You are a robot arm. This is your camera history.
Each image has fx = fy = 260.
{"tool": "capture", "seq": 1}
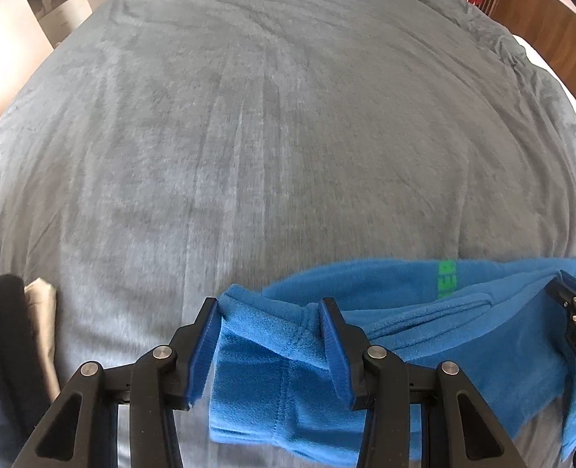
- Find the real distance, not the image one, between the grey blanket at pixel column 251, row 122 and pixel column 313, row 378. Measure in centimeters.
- roughly 22 cm
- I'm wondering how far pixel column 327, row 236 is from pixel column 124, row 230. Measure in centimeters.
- roughly 17 cm
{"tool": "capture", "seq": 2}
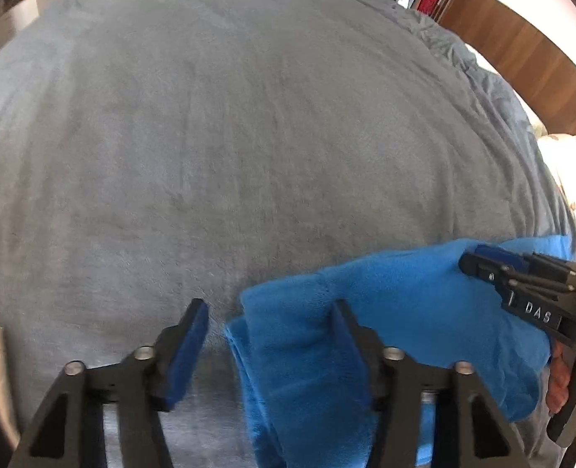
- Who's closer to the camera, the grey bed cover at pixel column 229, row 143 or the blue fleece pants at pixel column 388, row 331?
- the blue fleece pants
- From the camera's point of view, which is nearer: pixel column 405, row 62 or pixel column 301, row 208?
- pixel column 301, row 208
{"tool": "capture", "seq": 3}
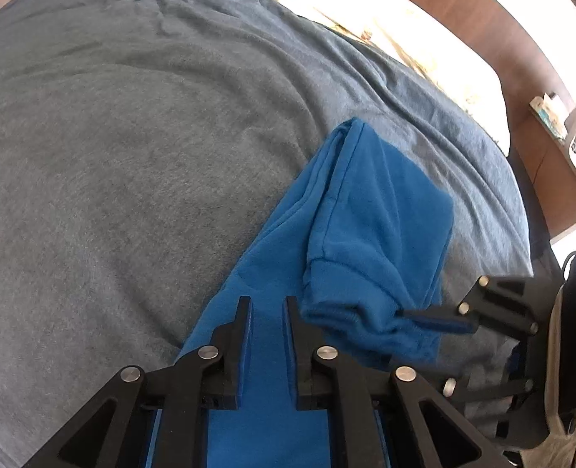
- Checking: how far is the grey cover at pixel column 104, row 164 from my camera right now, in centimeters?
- roughly 15 cm
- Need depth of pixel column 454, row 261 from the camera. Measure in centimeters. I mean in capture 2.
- roughly 17 cm
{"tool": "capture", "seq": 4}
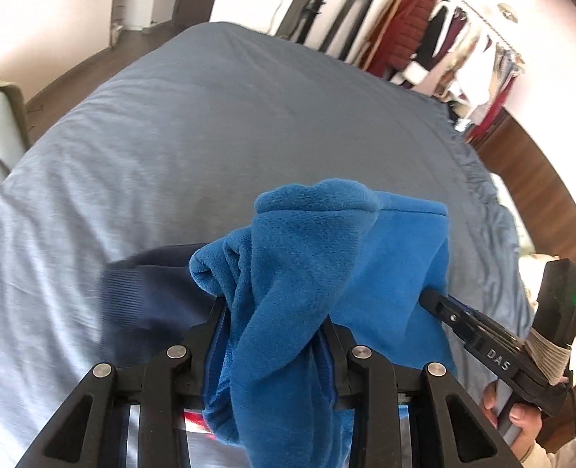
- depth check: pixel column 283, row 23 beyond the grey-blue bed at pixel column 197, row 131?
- yes
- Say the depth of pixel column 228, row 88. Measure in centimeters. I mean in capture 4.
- roughly 62 cm
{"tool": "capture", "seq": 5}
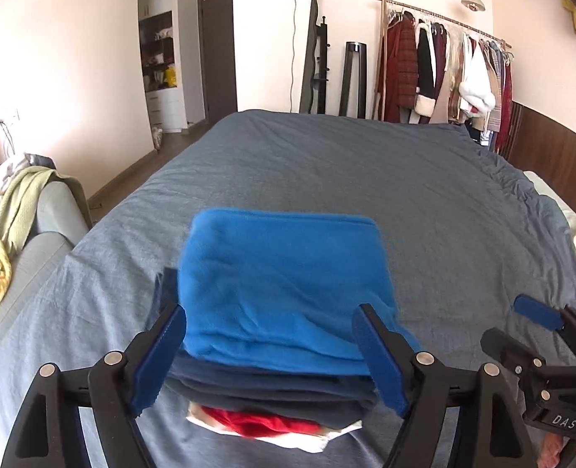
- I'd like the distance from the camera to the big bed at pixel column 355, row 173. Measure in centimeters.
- roughly 76 cm
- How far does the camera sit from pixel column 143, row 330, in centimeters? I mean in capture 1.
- roughly 16 cm
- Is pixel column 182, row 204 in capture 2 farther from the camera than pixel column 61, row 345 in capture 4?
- no
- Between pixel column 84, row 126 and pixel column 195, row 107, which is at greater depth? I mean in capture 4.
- pixel column 195, row 107
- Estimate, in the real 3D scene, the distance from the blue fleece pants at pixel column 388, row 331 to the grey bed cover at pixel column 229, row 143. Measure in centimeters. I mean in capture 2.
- roughly 17 cm
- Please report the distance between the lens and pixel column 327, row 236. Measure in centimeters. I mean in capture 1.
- roughly 19 cm
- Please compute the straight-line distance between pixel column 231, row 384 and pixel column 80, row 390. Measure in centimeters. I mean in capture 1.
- roughly 8 cm
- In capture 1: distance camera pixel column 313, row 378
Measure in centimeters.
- roughly 12 cm
